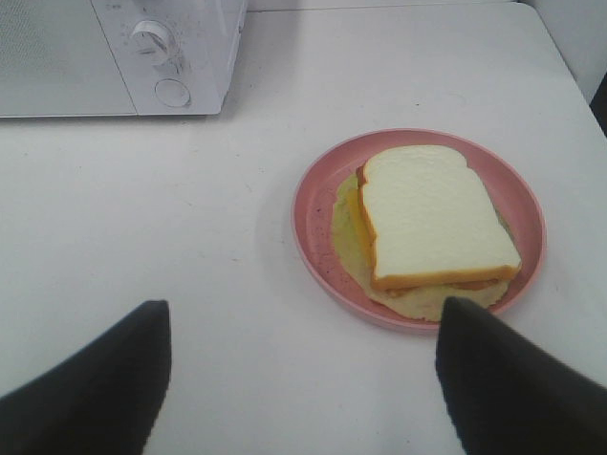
Of pixel (526,369) and pixel (476,53), the camera is farther from pixel (476,53).
When pixel (543,258) and pixel (30,398) are compared by camera distance, the farther is pixel (543,258).
A straight line from pixel (476,53) to pixel (256,184) would be 33.6 cm long.
